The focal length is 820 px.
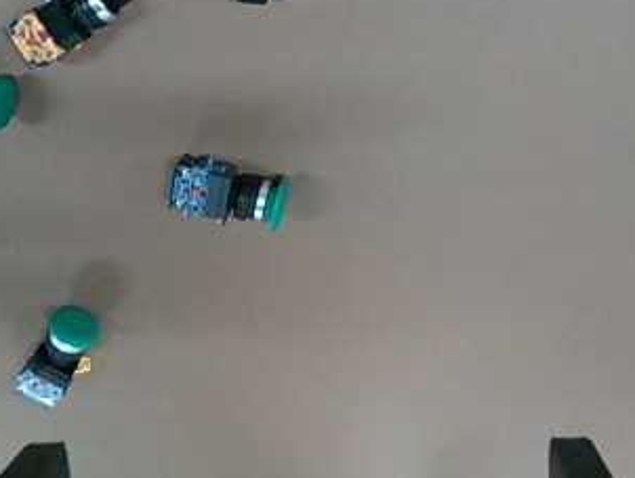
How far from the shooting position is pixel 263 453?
2.296ft

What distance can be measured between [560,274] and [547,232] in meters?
0.038

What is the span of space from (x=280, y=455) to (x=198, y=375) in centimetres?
10.1

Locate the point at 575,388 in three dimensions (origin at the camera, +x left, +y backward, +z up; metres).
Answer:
(-0.206, -0.653, -0.118)

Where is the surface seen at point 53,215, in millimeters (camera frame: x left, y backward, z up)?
(194, -612, 18)

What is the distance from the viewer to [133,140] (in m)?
0.581

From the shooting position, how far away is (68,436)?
2.312ft

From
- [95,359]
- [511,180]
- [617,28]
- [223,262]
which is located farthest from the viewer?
[95,359]

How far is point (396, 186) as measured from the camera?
58.4cm

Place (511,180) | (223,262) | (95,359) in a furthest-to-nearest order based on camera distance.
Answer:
(95,359) > (223,262) > (511,180)

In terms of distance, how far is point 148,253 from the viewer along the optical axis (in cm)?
62.2

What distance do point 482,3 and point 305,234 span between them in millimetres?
210

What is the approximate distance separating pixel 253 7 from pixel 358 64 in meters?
0.080

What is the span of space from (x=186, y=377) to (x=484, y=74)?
1.102ft

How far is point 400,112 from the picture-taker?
22.00 inches

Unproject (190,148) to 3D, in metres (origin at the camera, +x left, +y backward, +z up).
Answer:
(0.090, -0.581, 0.065)

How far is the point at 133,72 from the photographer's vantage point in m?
0.558

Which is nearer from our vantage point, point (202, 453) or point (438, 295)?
point (438, 295)

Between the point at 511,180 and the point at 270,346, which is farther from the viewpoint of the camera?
the point at 270,346

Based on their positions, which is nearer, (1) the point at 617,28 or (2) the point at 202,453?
(1) the point at 617,28

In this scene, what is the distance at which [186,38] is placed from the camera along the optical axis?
1.789 feet

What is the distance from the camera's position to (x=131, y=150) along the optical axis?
0.585m

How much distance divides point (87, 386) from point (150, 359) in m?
0.060
